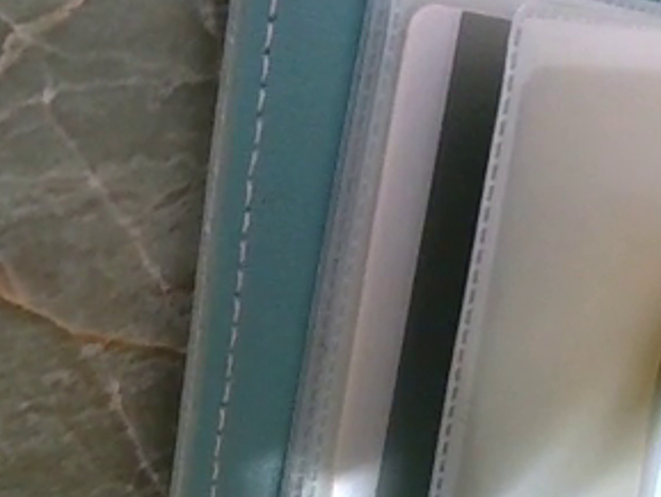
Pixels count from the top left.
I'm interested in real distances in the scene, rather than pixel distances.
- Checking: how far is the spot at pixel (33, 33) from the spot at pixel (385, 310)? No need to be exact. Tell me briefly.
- About 4 cm.
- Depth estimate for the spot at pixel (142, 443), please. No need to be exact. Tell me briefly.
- The spot at pixel (142, 443) sits about 10 cm away.
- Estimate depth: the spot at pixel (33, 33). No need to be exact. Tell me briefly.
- It's about 8 cm away.
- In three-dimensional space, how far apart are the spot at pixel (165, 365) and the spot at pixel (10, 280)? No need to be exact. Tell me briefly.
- Roughly 2 cm.
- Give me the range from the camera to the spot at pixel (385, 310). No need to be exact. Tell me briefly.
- 10 cm from the camera.
